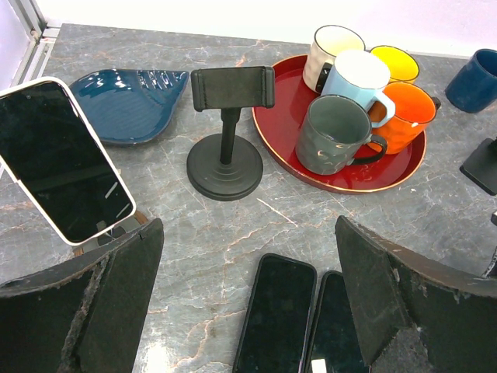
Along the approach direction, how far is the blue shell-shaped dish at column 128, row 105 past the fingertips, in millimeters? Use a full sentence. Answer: The gripper's remaining advance to be level with the blue shell-shaped dish at column 128, row 105 is 323 millimeters.
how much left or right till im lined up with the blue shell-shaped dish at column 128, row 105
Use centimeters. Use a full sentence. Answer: Laterally, the blue shell-shaped dish at column 128, row 105 lies away from the gripper tips by 19.4 centimeters to the left.
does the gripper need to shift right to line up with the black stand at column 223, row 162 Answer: No.
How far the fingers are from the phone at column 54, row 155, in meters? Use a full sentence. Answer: The Euclidean distance from the gripper fingertips to the phone at column 54, row 155 is 0.218 meters.
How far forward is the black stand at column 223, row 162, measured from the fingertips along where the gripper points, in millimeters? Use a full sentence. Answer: Along the tool axis, the black stand at column 223, row 162 sits beyond the tool tip by 224 millimeters.
